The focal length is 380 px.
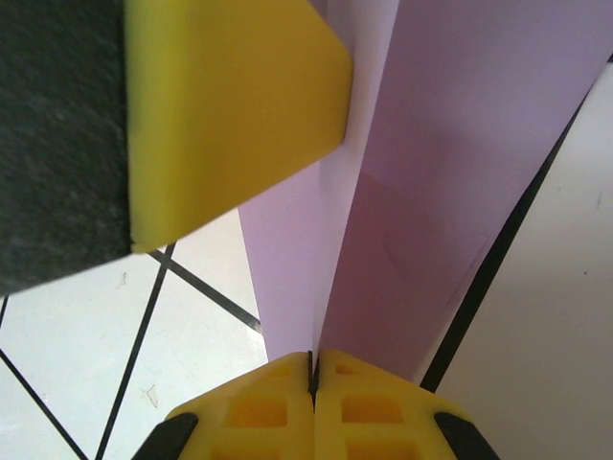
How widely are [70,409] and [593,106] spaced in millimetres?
219

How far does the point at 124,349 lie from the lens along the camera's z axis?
0.153 metres

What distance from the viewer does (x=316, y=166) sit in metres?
0.111

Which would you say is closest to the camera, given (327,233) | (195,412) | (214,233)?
(195,412)

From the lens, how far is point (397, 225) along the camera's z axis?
0.095 m

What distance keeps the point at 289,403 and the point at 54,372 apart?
0.536ft

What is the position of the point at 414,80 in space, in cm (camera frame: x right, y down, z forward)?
(2.5, -3.6, 8.8)

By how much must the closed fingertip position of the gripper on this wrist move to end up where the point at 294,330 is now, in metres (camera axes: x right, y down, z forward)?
(-0.006, -0.005, 0.023)

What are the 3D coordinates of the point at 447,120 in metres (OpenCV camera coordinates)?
(0.033, -0.026, 0.087)

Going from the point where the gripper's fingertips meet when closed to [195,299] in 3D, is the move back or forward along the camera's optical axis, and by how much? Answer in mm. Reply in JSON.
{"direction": "forward", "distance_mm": 42}

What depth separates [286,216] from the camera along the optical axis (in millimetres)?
117

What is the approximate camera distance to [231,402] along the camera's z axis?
69 millimetres

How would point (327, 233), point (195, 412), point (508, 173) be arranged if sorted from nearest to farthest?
point (195, 412) < point (508, 173) < point (327, 233)

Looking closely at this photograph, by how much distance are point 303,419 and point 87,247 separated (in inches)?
1.72

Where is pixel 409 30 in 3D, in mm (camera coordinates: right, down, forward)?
(24, -47, 86)

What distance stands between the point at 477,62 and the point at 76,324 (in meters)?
0.184

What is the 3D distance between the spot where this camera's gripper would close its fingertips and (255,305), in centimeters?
3.7

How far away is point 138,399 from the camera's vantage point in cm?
14.9

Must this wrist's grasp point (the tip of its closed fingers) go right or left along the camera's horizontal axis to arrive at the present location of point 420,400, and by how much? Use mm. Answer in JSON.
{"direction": "right", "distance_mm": 18}

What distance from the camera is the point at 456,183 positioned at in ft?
0.292

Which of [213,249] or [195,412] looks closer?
[195,412]

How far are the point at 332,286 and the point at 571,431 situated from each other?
0.205ft

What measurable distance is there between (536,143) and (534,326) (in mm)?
42

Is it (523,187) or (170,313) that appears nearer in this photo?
(523,187)

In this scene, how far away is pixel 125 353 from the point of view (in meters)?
0.153

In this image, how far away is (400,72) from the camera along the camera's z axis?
0.088 m
